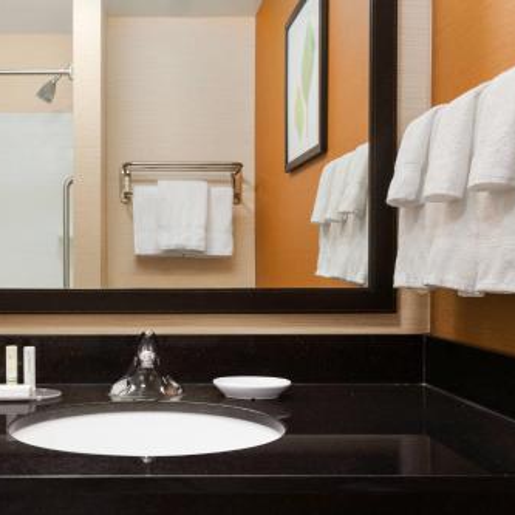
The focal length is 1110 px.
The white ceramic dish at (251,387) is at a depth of 1.8 m.
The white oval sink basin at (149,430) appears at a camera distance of 1.7 m.
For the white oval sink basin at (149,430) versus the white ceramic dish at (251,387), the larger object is the white oval sink basin.
